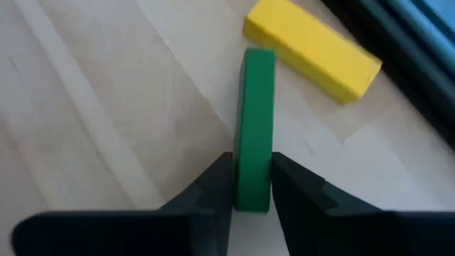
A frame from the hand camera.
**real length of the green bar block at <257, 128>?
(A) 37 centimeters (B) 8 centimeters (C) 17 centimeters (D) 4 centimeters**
(B)

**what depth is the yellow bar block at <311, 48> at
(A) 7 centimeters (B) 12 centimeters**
(B)

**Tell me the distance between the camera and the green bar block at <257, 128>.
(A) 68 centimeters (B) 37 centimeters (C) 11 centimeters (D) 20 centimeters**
(C)

